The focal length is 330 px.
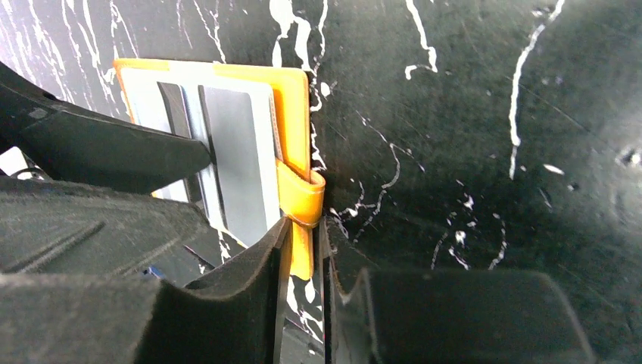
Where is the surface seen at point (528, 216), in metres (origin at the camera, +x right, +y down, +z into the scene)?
(0.061, 0.009, 0.097)

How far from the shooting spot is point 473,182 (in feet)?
0.340

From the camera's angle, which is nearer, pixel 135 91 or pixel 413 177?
pixel 413 177

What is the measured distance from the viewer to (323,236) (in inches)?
5.33

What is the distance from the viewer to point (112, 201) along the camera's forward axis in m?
0.111

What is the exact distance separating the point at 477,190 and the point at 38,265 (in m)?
0.146

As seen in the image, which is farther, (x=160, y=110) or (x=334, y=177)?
(x=160, y=110)

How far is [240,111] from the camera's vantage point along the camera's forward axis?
153mm

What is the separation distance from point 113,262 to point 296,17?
112 mm

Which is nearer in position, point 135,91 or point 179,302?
point 179,302

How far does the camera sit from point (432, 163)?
110 mm

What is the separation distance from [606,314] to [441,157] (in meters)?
0.064

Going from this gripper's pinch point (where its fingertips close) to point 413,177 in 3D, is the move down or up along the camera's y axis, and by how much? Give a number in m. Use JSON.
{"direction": "up", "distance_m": 0.020}

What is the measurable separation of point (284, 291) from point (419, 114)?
86mm

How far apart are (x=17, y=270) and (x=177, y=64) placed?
0.122m

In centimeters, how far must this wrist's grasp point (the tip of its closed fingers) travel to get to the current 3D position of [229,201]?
6.0

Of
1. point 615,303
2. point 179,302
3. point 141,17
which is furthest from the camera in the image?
point 141,17

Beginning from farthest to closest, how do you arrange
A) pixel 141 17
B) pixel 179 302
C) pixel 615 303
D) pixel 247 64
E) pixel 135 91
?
pixel 135 91, pixel 141 17, pixel 247 64, pixel 615 303, pixel 179 302

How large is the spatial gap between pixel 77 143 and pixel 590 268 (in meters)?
0.215

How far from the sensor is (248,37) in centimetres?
14.3

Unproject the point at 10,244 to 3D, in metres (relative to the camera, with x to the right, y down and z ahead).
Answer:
(-0.100, 0.019, 0.105)

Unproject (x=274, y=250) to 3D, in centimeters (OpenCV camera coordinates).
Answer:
(-1.5, 2.1, 10.6)

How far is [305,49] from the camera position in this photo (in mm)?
126

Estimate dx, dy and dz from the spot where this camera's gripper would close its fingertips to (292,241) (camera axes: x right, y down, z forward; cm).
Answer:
(-0.7, 1.0, 1.5)

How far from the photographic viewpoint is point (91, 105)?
0.294 metres

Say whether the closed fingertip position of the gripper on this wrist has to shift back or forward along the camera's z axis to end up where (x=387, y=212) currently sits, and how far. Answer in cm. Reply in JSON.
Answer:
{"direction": "back", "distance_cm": 2.0}

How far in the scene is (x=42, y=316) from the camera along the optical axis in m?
0.031
